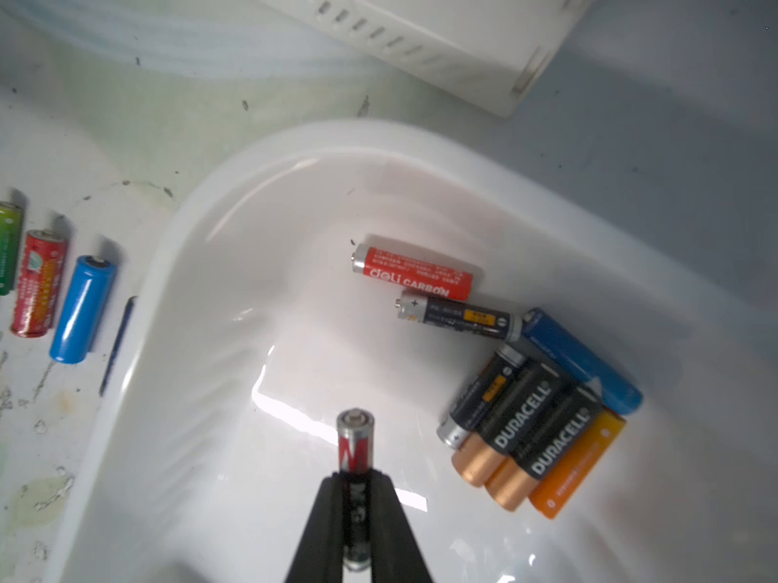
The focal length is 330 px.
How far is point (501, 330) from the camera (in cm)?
11.7
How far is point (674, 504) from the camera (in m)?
0.120
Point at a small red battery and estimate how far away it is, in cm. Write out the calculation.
Location: (44, 253)
Endpoints: (28, 337), (49, 230)
Span in the image = sqrt((49 - 28)^2 + (337 - 230)^2) = 109 px
Physical span: about 5.1 cm
Depth = focal length * physical span / span in the image = 330 * 5.1 / 109 = 15.4 cm
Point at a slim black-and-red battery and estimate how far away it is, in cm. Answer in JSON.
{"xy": [355, 421], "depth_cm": 8.7}
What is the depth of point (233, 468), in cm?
15.6
